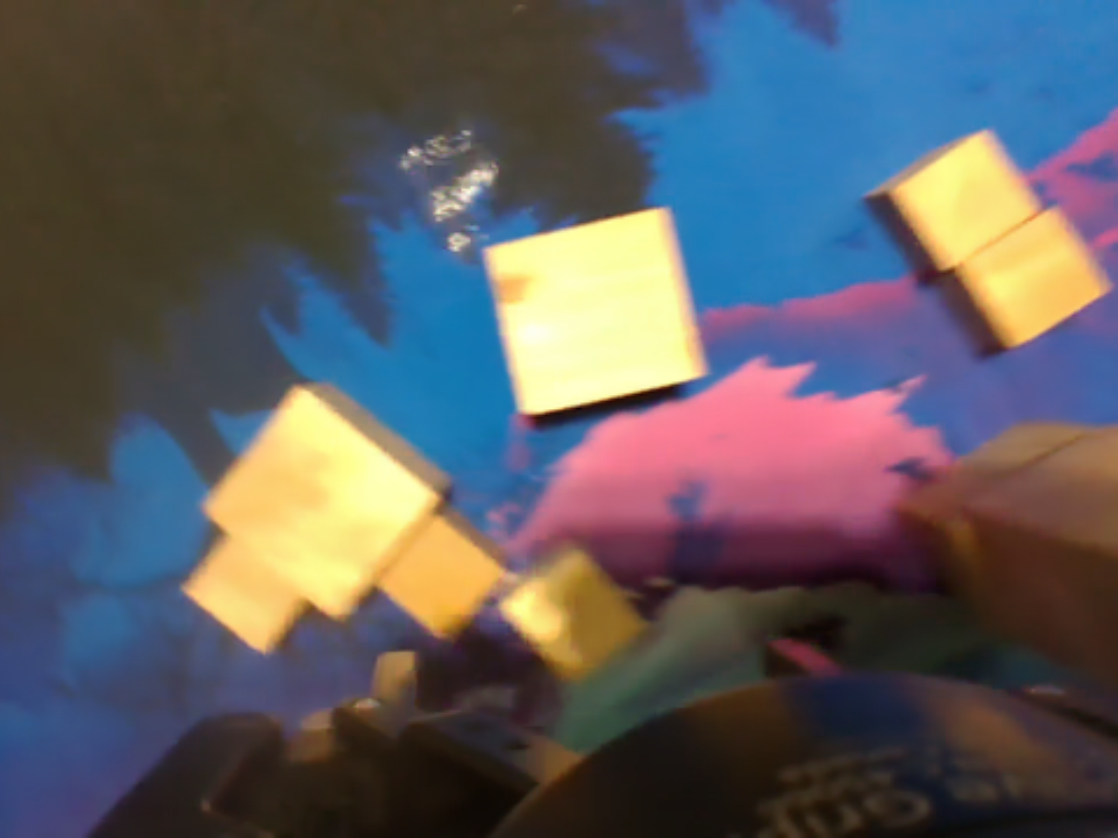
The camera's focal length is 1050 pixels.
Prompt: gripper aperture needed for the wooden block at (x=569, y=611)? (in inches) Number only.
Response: 1.2

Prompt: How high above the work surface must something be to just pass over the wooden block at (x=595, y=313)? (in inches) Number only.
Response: 1.9

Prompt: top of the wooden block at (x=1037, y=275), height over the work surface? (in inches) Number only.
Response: 1.2

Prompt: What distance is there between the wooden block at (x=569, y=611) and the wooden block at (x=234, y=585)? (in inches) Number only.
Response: 4.1

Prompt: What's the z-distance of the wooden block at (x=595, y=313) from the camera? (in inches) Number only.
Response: 11.6

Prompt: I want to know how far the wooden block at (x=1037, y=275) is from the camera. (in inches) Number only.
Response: 12.0

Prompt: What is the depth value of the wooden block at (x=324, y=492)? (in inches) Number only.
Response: 11.9

